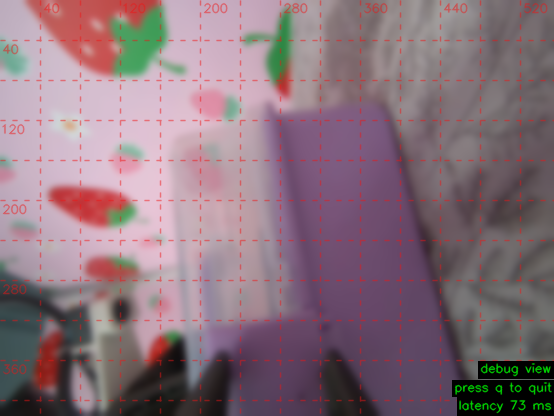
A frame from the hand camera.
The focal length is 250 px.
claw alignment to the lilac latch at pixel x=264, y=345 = Left: 0.2in, then up: 0.2in
